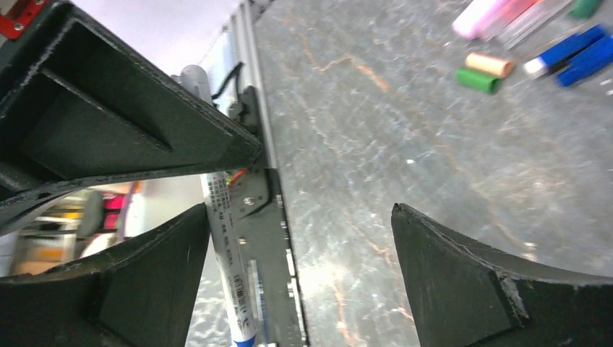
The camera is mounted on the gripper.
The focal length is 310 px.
Is the tool tip left of the blue pen seen at (550, 61)? yes
how far left-right is the blue cap seen at (594, 58) relative to the hand
(in cm) Something like 17.6 cm to the right.
